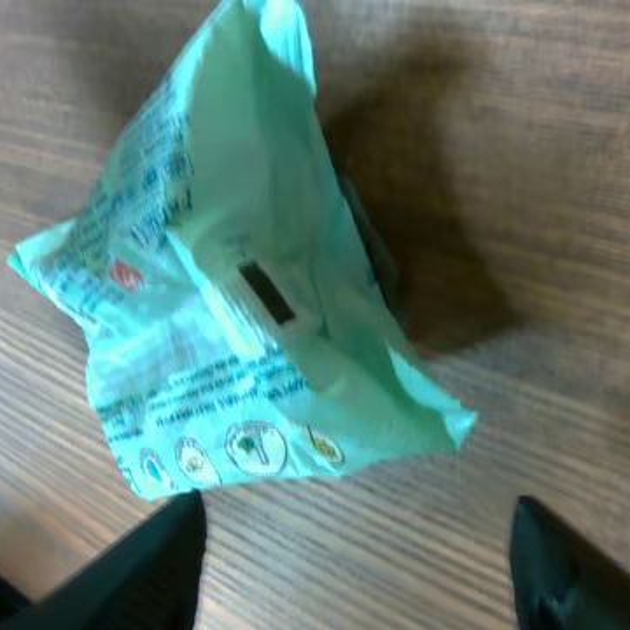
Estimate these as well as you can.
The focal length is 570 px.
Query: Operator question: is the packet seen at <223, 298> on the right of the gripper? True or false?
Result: False
